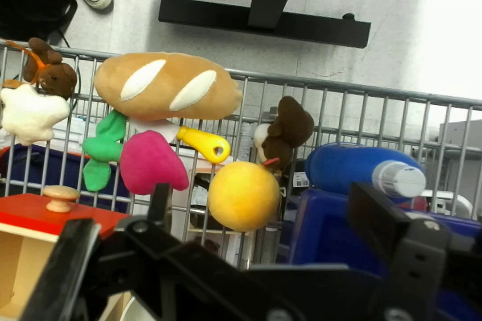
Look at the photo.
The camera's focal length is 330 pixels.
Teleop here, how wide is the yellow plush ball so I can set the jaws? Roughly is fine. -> It's about 7 cm across.
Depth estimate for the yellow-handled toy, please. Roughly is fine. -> Roughly 33 cm.
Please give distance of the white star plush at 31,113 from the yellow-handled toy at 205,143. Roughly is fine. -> approx 17 cm
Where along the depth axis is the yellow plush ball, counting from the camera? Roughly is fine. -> It's roughly 29 cm from the lens.
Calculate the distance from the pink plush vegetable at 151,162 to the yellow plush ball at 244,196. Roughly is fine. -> Roughly 9 cm.
